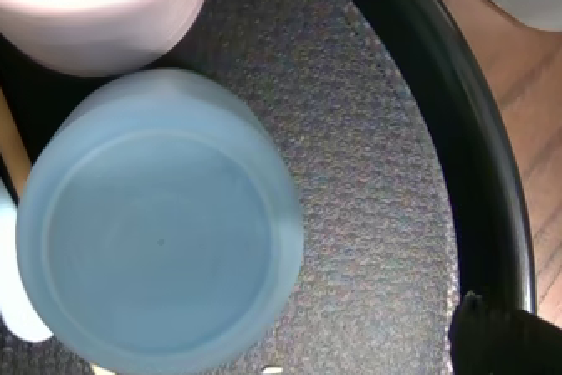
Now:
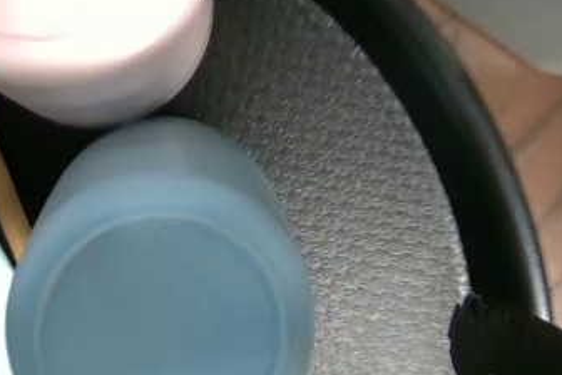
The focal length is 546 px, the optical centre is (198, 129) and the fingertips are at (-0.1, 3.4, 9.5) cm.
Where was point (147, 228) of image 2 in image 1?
[148, 145]
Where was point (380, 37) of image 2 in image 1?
out of view
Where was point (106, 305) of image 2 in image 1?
[108, 218]
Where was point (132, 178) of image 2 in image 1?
[134, 103]
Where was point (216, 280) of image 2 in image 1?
[212, 196]
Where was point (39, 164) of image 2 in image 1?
[43, 117]
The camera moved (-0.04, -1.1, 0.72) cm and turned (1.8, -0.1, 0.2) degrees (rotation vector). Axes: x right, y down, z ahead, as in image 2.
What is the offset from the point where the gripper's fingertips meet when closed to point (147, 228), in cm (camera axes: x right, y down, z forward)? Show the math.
Match in image 1: (148, 145)
Lens distortion: small
Corrected for the turn = (148, 145) rotated by (-1.8, 0.1, -0.2) degrees = (149, 162)
Disparity in y = 162 - 228 = -66 px
Pixels from centre = 162 - 129 = 33 px
Depth = (focal length * move down - pixels from centre * move ahead) / disparity = (546 * (-1.1) - 33 * 0.72) / (-66) = (-600.6 - 23.76) / (-66) = -624.36 / (-66) = 9.5 cm
Right of the camera = (x - centre x) * depth / focal length = (147 - 198) * 9.5 / 546 = -0.9 cm
Down from the camera = (y - centre y) * depth / focal length = (228 - 129) * 9.5 / 546 = 1.7 cm
Offset = (right, down, depth) - fingertips = (-0.9, 1.7, 9.5) - (-0.1, 3.4, 9.5) = (-0.8, -1.7, 0.0) cm
Is that point where the fingertips would close? maybe
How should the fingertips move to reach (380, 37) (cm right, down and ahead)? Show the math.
Match in image 1: out of view, so can't triangulate
Depth ≈ 17.6 cm
Right of the camera = (x - centre x) * depth / focal length = (380 - 198) * 17.6 / 546 = 5.9 cm
Down from the camera = (y - centre y) * depth / focal length = (37 - 129) * 17.6 / 546 = -3.0 cm
Offset = (right, down, depth) - fingertips = (5.9, -3.0, 17.6) - (-0.1, 3.4, 9.5) = (6.0, -6.4, 8.1) cm
Is that point where the fingertips would close? no
